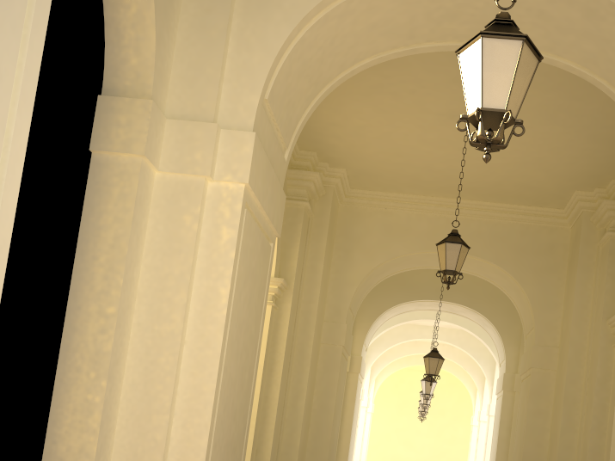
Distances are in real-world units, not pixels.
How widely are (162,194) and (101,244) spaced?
0.67 meters

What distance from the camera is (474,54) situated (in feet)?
14.7

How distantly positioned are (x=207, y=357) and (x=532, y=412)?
9327mm

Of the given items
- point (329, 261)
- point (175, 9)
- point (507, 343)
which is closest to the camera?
point (175, 9)

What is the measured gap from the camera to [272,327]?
12.7 metres

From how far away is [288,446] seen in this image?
12887mm

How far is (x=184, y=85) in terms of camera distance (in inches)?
255

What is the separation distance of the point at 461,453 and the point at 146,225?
35.6m

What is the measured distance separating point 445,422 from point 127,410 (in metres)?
35.5

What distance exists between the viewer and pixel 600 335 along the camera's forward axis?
1199cm

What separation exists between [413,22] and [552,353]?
8.29 metres

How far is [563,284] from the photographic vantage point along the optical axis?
14.1 m

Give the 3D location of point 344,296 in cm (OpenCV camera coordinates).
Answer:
(71, 125, 1458)

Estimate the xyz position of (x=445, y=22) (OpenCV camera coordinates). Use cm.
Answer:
(128, -188, 744)

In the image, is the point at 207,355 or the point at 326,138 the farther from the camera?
the point at 326,138

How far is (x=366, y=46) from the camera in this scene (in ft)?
24.9

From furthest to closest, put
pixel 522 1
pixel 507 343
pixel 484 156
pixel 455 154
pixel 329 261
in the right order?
1. pixel 507 343
2. pixel 329 261
3. pixel 455 154
4. pixel 522 1
5. pixel 484 156

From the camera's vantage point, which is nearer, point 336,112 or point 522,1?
point 522,1

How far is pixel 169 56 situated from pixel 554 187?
8767 millimetres

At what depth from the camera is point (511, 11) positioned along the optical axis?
715cm

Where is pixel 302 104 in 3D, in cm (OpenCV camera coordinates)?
(-4, -116, 756)

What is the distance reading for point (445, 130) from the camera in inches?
469

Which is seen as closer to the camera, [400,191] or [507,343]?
[400,191]
